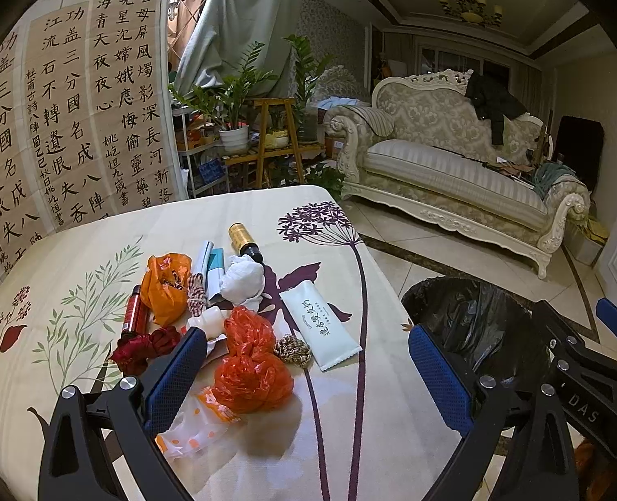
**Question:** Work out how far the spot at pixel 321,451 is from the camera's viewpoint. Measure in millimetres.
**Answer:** 126

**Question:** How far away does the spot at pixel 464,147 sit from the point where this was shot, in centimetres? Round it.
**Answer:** 155

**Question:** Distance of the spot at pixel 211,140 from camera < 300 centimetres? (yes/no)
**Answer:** Yes

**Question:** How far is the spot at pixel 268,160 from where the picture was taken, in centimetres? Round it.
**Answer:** 128

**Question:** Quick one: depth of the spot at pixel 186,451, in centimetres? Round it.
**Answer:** 12

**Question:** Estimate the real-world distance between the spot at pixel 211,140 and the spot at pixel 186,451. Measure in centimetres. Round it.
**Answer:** 146

